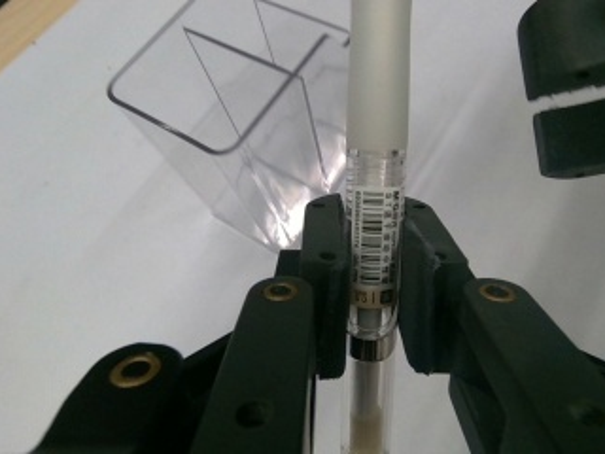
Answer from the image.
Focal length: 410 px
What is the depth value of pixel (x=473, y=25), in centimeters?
It's 27.0 centimeters away.
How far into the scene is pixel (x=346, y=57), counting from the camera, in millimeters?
Around 169 millimeters.
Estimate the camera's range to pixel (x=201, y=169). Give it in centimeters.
I'd say 16.6 centimeters.
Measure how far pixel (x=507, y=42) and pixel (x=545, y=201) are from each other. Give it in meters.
Approximately 0.117 meters.
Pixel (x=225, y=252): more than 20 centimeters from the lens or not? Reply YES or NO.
YES
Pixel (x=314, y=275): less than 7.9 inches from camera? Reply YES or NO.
YES
